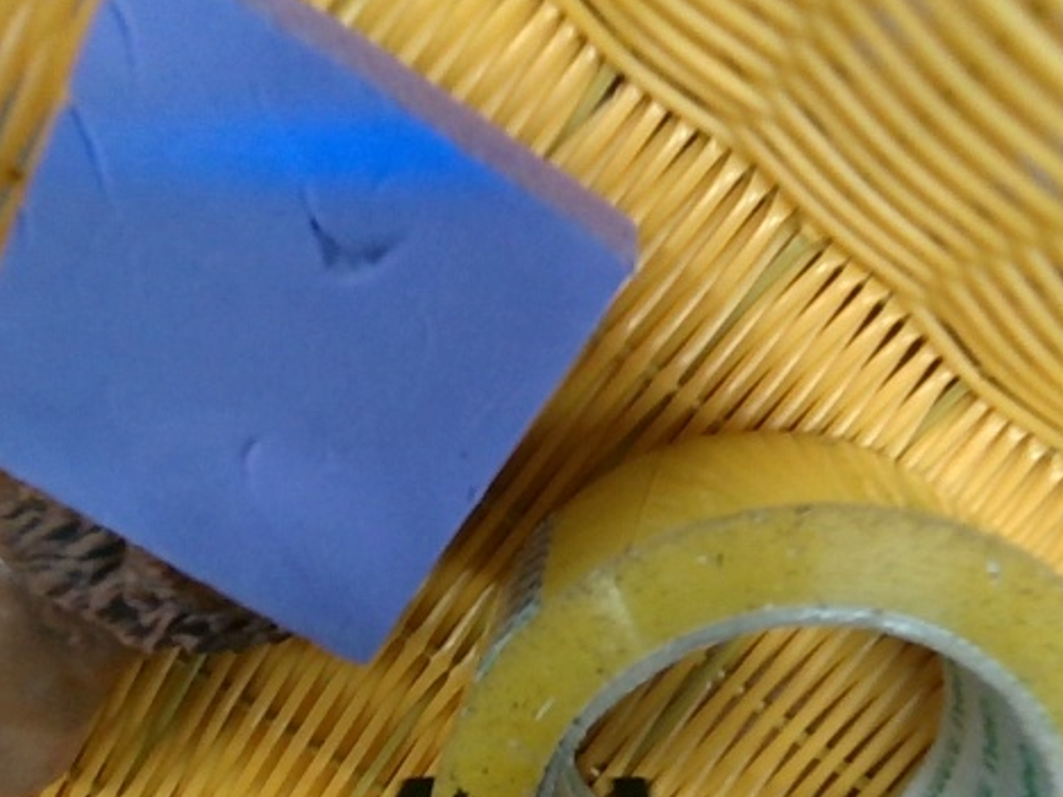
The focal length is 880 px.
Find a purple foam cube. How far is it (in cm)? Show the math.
Location: (273, 294)
Edge pixels: (22, 199), (481, 498)
Size in the image = √((481 − 22)² + (498 − 199)²) = 548 px
Actual size ≈ 5.8 cm
Distance = focal length × actual size ÷ size in the image = 880 × 5.8 ÷ 548 = 9.3 cm
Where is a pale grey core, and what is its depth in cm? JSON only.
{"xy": [832, 705], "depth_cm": 17.2}
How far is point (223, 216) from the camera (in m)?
0.092
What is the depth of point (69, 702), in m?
0.150
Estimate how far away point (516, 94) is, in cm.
14.0
